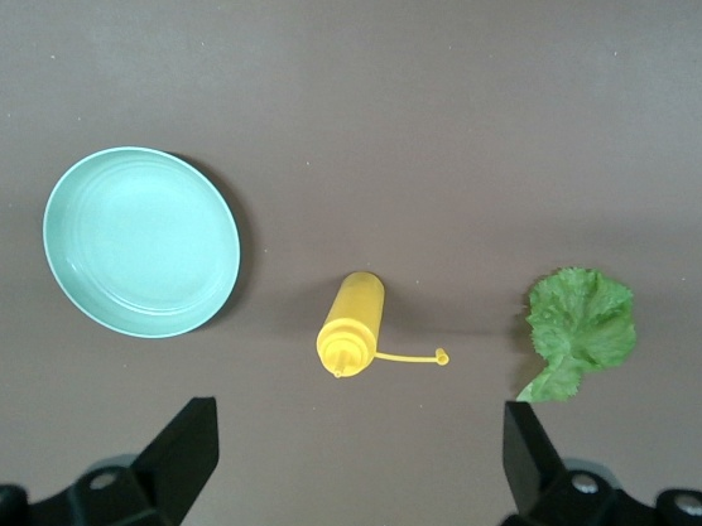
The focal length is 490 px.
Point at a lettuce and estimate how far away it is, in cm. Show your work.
Position in the image: (580, 319)
Edges: (574, 394), (587, 271)
Apparent span = √((587 - 574)² + (394 - 271)²) = 124 px
Physical span ≈ 13.6 cm
Depth = focal length · physical span / apparent span = 490 · 13.6 / 124 = 53.7 cm
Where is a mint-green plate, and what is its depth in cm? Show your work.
Position in the image: (143, 241)
Edges: (69, 169), (214, 314)
Apparent span = √((214 - 69)² + (314 - 169)²) = 205 px
Physical span ≈ 19.8 cm
Depth = focal length · physical span / apparent span = 490 · 19.8 / 205 = 47.3 cm
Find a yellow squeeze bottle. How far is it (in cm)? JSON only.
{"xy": [350, 332], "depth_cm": 37.4}
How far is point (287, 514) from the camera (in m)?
0.585
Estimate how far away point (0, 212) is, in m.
0.507
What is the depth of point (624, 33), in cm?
46.0
